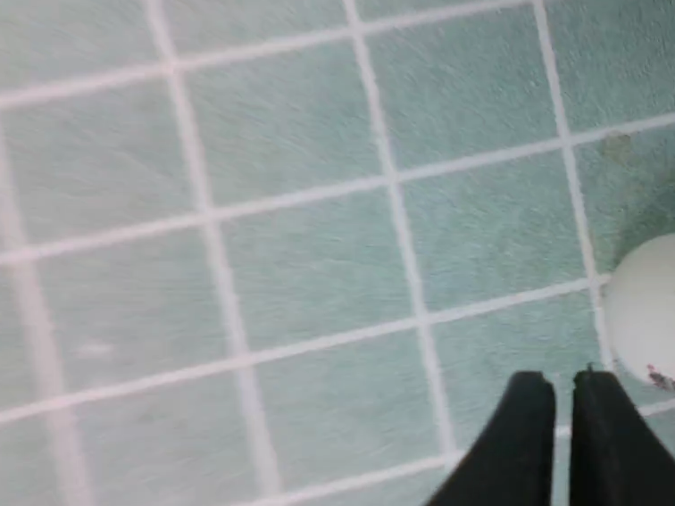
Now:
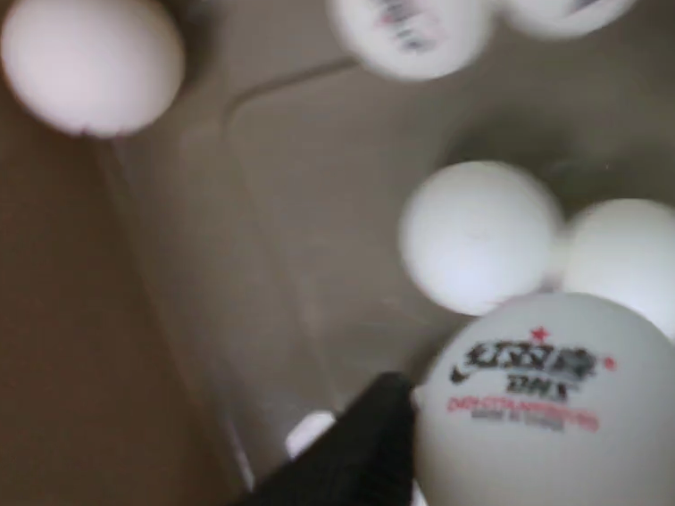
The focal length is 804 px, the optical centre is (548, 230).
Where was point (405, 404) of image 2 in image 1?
on the gripper
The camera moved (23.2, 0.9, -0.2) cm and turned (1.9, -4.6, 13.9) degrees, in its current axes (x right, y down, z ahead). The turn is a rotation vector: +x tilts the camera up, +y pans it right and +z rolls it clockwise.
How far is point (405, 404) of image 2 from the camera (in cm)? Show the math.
In image 1: it moves with the camera, so can't triangulate
Estimated depth ≈ 10.5 cm
